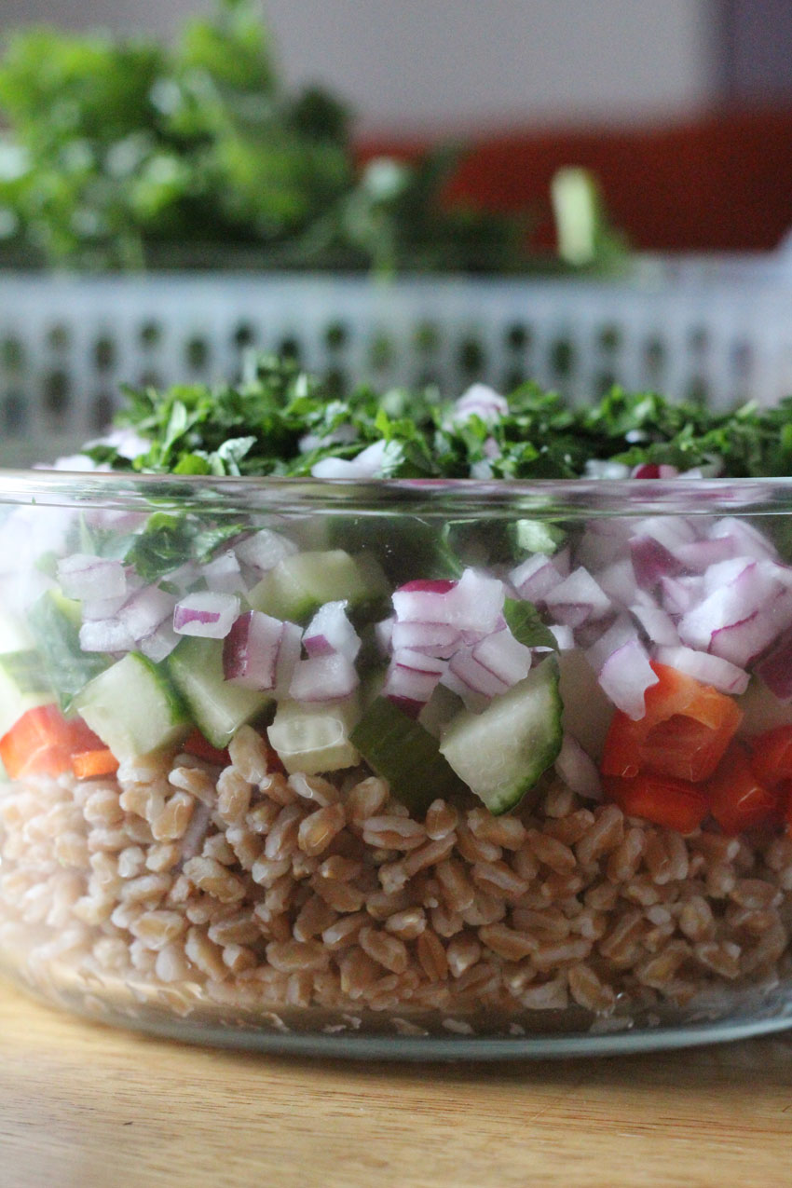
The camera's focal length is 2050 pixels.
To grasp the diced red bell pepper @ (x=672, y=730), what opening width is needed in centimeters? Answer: 1.8 cm
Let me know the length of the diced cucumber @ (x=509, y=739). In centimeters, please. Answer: 2.2 cm
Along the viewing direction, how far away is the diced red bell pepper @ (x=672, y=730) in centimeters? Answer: 29.8 cm
